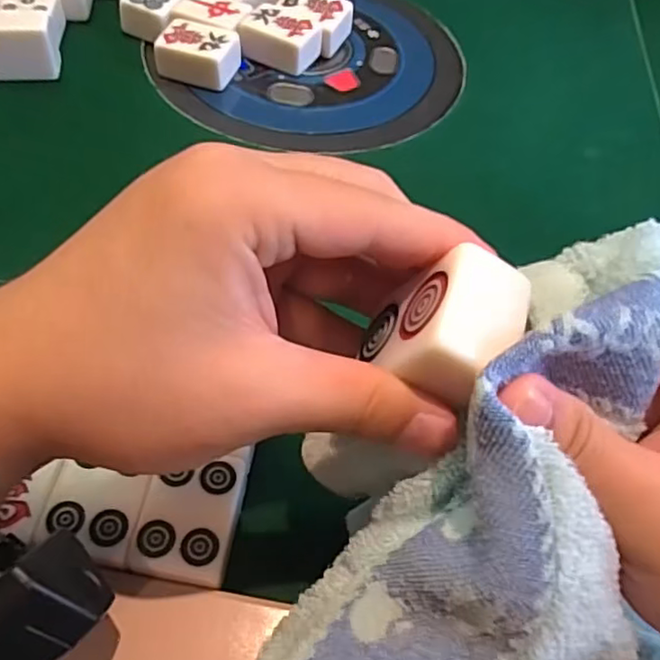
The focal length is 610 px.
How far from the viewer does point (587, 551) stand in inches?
5.63

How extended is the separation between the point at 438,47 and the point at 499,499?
44.0 cm

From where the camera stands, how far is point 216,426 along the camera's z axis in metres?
0.150

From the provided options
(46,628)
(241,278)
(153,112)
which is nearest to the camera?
(241,278)

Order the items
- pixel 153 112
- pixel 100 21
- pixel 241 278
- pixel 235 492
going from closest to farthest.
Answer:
pixel 241 278
pixel 235 492
pixel 153 112
pixel 100 21

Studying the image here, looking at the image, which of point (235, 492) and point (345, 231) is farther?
point (235, 492)

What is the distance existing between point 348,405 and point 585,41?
49.3 centimetres

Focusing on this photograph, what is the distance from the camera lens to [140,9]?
17.43 inches

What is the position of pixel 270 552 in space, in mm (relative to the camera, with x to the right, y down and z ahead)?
(-25, 92, 249)

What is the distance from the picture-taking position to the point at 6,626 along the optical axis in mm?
166

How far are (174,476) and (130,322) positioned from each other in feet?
0.381

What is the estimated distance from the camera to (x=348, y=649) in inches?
6.25

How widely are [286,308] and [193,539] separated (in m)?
0.097

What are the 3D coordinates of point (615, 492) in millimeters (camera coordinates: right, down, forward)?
(73, 41, 158)

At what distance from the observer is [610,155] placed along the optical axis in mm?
432

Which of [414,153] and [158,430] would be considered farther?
[414,153]

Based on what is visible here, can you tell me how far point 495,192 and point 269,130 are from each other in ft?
0.505

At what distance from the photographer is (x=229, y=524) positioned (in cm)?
23.1

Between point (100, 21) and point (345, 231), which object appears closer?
point (345, 231)

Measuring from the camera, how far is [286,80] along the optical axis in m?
0.450

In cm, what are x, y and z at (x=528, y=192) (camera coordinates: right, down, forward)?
(12.6, -8.7, 40.4)

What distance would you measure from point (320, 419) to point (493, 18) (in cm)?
49.5

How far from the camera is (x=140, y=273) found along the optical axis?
0.467ft
